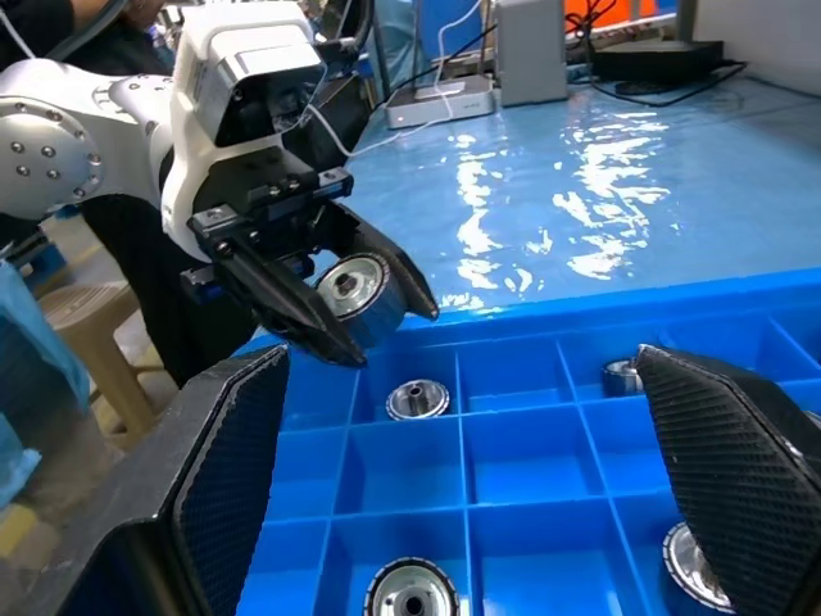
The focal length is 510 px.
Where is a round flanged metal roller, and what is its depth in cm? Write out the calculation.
Position in the image: (408, 587)
Edge pixels: (370, 586), (453, 586)
Size in the image = 453 − 370 = 83 px
True size ≈ 3.0 cm
Depth = focal length × true size / size in the image = 510 × 3.0 / 83 = 18.4 cm
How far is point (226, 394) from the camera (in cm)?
7.5
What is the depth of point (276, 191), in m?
0.206
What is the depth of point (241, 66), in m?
0.165
